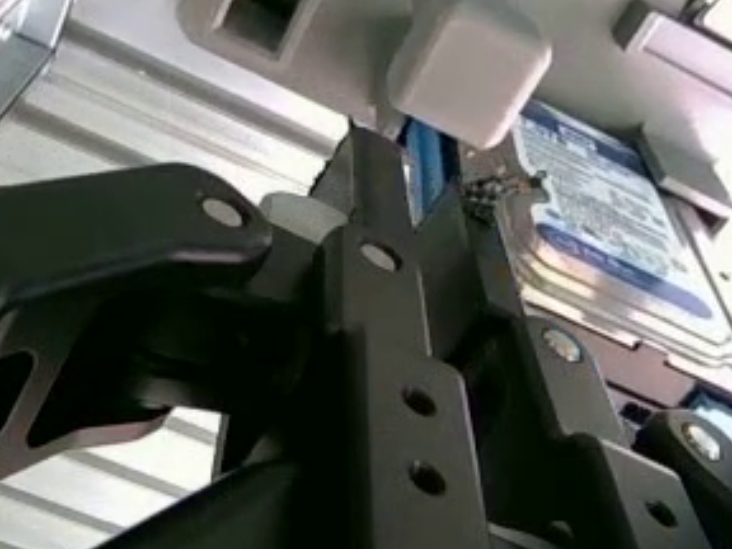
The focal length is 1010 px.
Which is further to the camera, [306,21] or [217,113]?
[217,113]

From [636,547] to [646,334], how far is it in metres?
0.174

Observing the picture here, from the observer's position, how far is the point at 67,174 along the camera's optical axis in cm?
39.9

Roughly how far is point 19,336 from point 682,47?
12.30 inches

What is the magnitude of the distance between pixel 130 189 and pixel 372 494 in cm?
4.8

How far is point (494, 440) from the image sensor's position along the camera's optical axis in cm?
11.8

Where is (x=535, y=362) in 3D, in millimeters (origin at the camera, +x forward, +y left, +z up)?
(118, -20, -10)

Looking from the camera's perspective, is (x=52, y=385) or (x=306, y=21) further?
(x=306, y=21)

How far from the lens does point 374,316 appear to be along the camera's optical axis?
107mm

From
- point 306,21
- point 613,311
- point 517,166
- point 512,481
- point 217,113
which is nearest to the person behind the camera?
point 512,481

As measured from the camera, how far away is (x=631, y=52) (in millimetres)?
351

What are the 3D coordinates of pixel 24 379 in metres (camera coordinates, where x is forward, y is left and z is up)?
(0.094, 0.032, -0.010)

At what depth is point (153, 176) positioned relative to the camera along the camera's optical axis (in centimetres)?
11.3

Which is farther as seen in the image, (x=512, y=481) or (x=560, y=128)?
(x=560, y=128)

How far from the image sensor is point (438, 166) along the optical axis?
0.295 metres

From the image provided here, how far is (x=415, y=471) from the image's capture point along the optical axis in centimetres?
8.4

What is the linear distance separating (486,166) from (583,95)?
0.320ft

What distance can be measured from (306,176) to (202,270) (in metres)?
0.295

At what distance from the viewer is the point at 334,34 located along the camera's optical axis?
1.186 ft

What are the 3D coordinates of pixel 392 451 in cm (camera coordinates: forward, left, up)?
(8.4, -0.2, -1.5)

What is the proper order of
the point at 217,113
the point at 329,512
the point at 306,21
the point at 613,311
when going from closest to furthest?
the point at 329,512, the point at 613,311, the point at 306,21, the point at 217,113

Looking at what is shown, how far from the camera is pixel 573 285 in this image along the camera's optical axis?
257mm

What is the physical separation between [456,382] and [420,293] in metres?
0.020
